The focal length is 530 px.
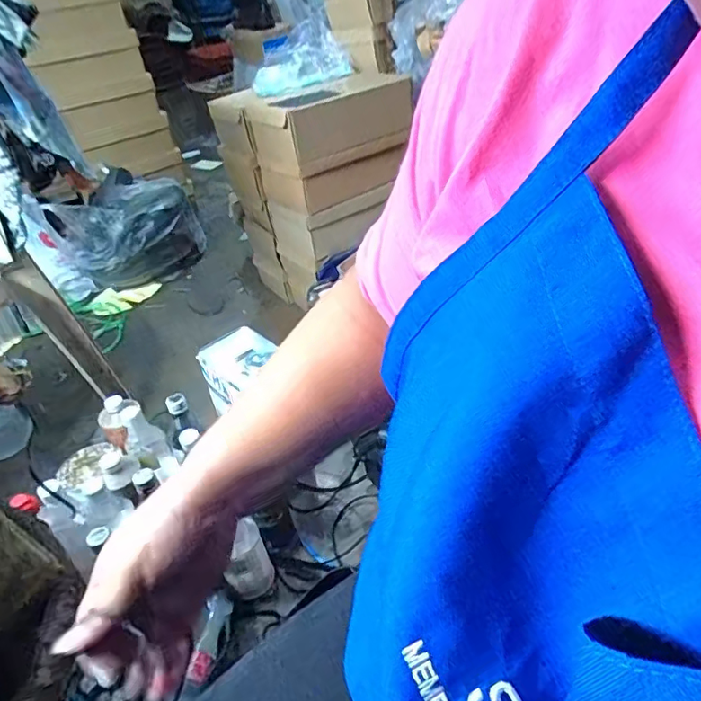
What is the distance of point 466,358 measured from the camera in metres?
0.199

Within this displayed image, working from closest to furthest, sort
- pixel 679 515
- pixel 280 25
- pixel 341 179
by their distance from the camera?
pixel 679 515 < pixel 341 179 < pixel 280 25

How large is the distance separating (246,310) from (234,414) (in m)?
1.127

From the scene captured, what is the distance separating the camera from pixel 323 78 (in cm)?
122.9

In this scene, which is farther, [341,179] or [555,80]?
[341,179]

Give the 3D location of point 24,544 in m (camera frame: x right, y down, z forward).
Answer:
(-0.317, 0.188, 0.516)

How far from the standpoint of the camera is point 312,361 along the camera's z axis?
1.231 feet

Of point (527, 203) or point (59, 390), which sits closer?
point (527, 203)

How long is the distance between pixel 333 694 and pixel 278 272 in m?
1.155

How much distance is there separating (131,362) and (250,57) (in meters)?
1.560

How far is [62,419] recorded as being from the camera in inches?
46.62

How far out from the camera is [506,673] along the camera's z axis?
6.36 inches

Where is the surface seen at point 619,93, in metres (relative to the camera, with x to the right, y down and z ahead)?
(0.080, -0.077, 0.159)

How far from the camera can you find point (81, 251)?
4.738 ft

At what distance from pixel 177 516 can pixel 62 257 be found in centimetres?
142.9

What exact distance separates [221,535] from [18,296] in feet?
2.268

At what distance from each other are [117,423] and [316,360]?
0.695m

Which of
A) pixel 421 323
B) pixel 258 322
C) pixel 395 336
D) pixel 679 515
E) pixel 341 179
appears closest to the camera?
pixel 679 515

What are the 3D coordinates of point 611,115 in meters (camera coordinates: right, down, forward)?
(0.079, -0.072, 0.162)

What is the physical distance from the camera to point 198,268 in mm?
1626

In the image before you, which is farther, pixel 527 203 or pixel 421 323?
pixel 421 323

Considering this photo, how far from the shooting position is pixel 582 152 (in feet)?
0.551

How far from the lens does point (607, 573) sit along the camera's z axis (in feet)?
0.516
